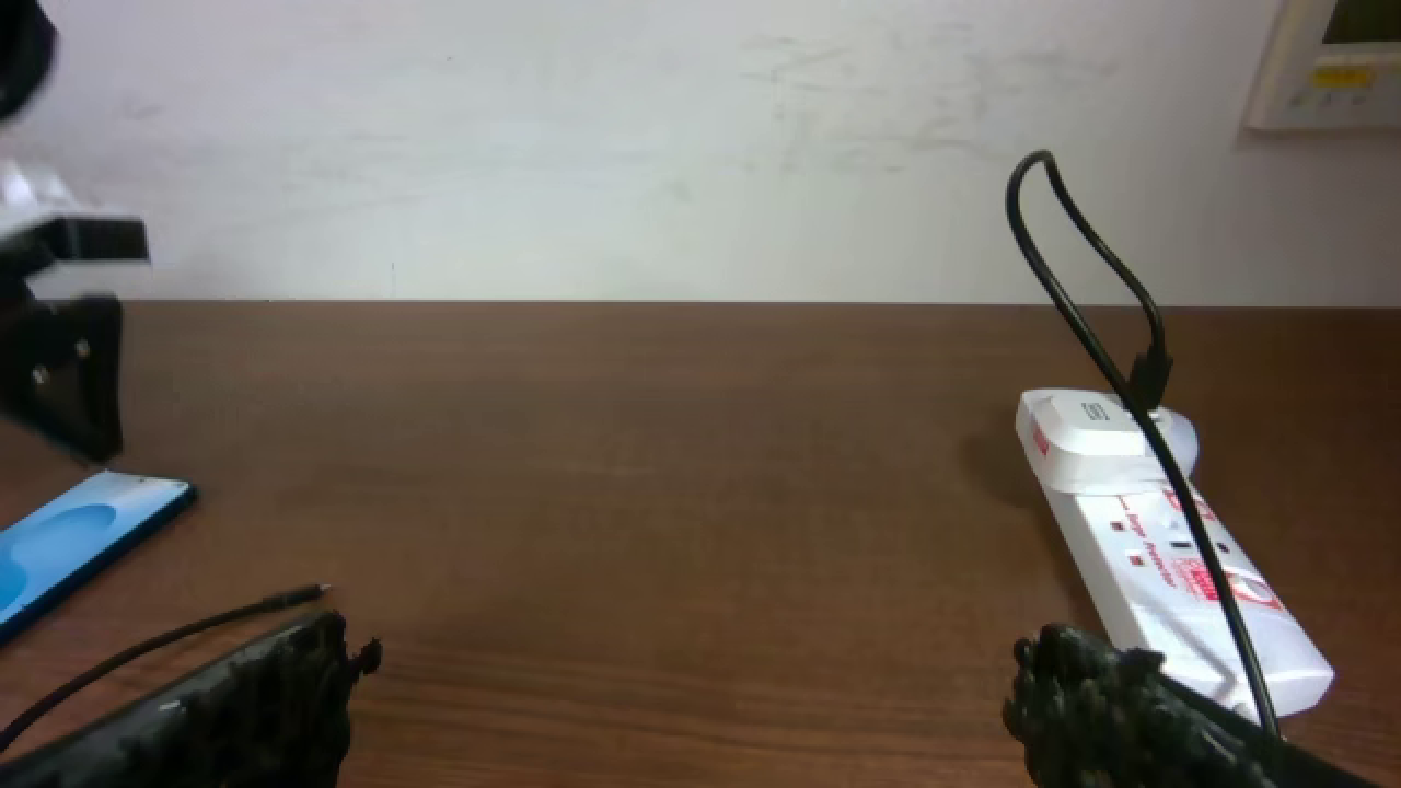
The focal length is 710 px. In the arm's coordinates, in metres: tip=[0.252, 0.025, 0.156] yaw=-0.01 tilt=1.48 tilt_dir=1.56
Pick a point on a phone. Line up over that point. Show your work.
Phone: pixel (60, 546)
Spot straight below the gripper: below the picture
Gap right in the picture ≈ -0.340 m
Gap up in the picture ≈ 0.212 m
Picture right, in the arm's axes = (cos(yaw), sin(yaw)) = (cos(-0.01), sin(-0.01)) = (1.000, -0.010)
Picture up, in the arm's axes = (-sin(yaw), cos(yaw)) = (0.010, 1.000)
Move = gap right × picture right + gap up × picture up = -0.340 × (1.000, -0.010) + 0.212 × (0.010, 1.000) = (-0.338, 0.215) m
Goal = tip + move = (0.252, 0.025) + (-0.338, 0.215) = (-0.086, 0.240) m
Length of the move = √((-0.338)² + 0.215²) = 0.401 m
Already lined up (within 0.02 m)? 0.401 ≥ 0.02, so no
